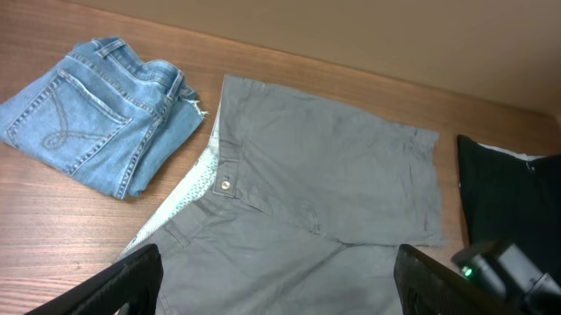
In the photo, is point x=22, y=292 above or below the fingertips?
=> Point x=22, y=292 appears below the fingertips in the photo.
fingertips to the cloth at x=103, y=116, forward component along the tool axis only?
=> 34.6 centimeters more.
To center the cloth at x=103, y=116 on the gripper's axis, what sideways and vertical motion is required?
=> The gripper should go 27.3 centimeters to the left and 6.2 centimeters down.
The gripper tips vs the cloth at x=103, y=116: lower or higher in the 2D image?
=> In the 2D image, the gripper tips appear lower than the cloth at x=103, y=116.
